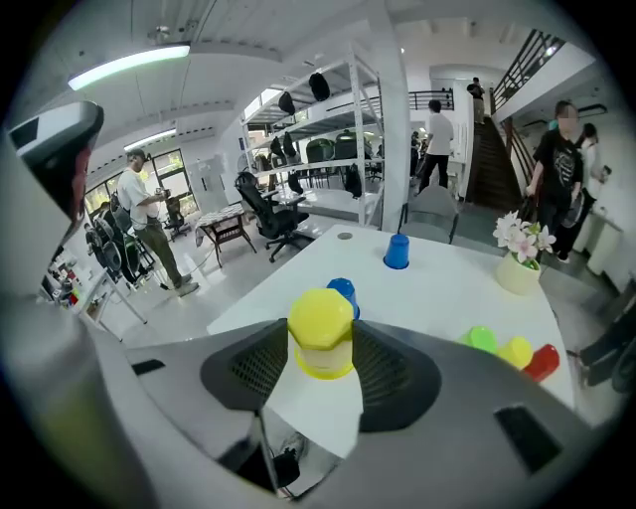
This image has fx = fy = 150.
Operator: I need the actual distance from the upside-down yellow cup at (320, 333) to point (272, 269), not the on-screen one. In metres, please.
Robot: Approximately 1.76 metres
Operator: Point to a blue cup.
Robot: (344, 288)
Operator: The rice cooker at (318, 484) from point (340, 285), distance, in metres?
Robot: I can't see the rice cooker here.
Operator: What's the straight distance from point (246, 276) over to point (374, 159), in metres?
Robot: Approximately 1.88 metres
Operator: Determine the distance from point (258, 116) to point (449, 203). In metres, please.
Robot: Approximately 2.56 metres
